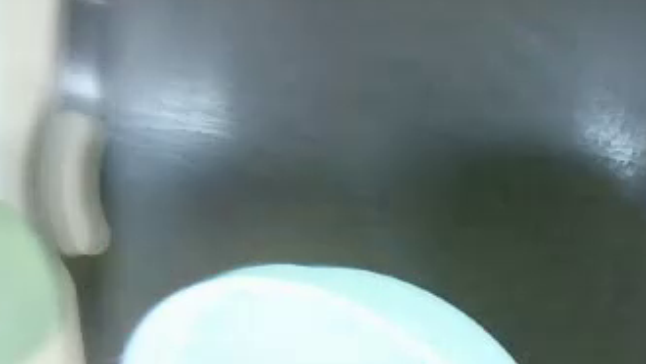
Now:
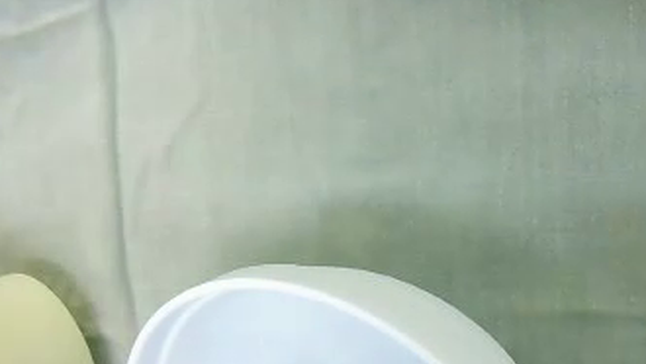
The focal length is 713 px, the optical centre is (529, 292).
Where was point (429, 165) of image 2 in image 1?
[612, 96]
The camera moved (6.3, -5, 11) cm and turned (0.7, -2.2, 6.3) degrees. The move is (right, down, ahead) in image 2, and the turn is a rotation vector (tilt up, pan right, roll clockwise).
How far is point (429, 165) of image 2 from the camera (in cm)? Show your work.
In image 1: (612, 96)
Lens distortion: small
With the camera's turn undone = (612, 96) rotated by (-0.7, 2.2, -6.3) degrees = (618, 95)
Disparity in x = 618 - 429 = 189 px
Pixels from centre = 618 - 529 = 89 px
Depth = (focal length × move right - pixels from centre × move ahead) / disparity = (713 × 6.3 - 89 × 11) / 189 = (4491.9 - 979) / 189 = 3512.9 / 189 = 18.6 cm
